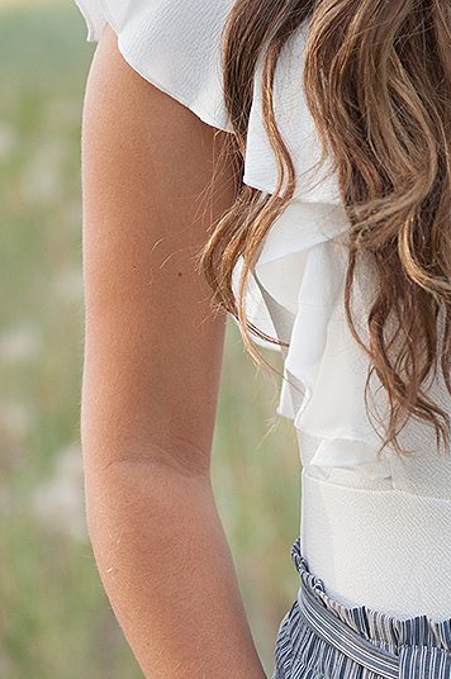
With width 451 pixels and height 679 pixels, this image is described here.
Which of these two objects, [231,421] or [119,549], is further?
[231,421]

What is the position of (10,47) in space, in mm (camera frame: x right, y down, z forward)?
(-877, -1192, 5901)

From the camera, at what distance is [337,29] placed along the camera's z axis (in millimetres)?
985

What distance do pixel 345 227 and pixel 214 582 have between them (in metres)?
0.32

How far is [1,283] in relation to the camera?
411 cm

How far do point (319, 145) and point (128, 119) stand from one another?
14 cm

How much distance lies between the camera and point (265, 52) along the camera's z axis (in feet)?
3.32

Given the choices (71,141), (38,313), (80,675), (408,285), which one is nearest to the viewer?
(408,285)

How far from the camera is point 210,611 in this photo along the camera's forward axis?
114 centimetres

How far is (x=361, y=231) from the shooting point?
99cm

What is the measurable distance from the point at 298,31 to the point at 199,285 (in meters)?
0.20

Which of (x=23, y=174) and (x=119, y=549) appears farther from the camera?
(x=23, y=174)

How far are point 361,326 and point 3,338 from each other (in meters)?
2.60

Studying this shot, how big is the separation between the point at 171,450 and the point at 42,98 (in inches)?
172

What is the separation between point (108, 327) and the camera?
110 centimetres

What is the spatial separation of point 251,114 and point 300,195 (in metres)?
0.07

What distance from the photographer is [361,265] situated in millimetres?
1025

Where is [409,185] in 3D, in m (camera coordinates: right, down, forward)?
(0.12, -0.10, 0.96)

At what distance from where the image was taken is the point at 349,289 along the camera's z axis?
1.00m

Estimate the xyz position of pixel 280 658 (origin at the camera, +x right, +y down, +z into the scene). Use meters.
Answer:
(0.04, 0.26, 1.16)

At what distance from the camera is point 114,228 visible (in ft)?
3.48

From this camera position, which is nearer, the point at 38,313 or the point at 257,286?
the point at 257,286

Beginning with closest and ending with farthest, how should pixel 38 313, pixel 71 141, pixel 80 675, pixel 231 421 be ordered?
pixel 80 675 → pixel 231 421 → pixel 38 313 → pixel 71 141
